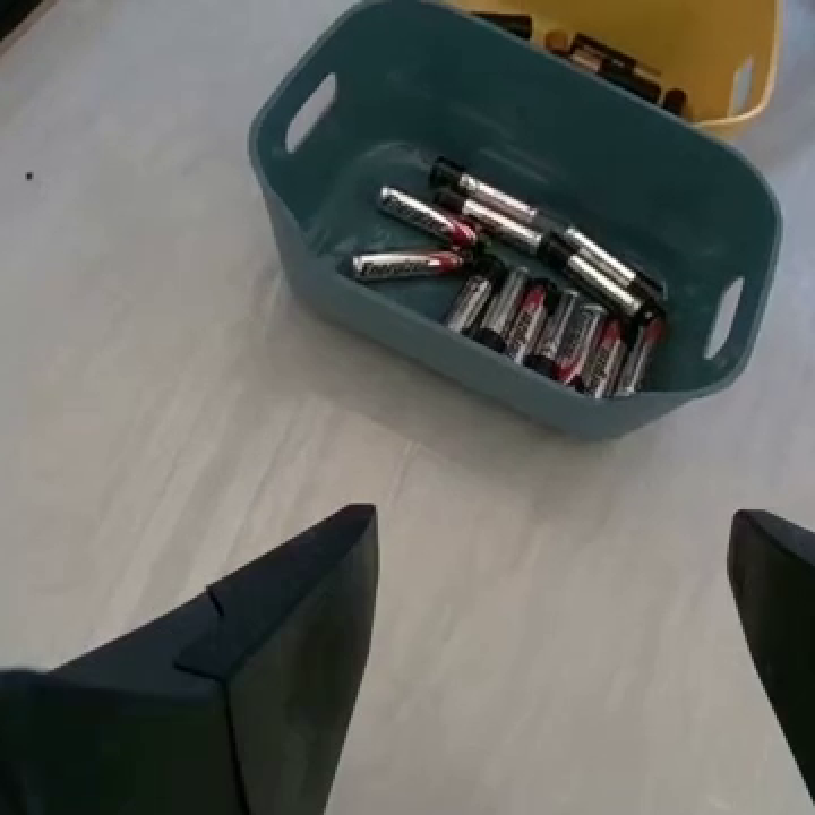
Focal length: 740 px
Query: left or right of the gripper, the yellow plastic tray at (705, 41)?
Result: right
Query: How far forward until the jaws are level with the yellow plastic tray?
Result: 0.252 meters
Query: State the up/down offset of the yellow plastic tray from the gripper's pointing line in the tool frame.
Result: 0.099 meters up
